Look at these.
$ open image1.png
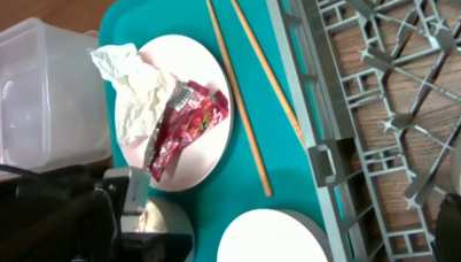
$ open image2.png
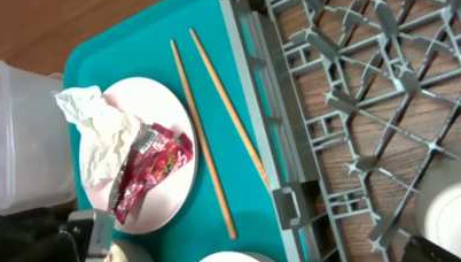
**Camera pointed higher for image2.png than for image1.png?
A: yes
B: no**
A

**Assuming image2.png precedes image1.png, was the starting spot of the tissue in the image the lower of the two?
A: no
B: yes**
B

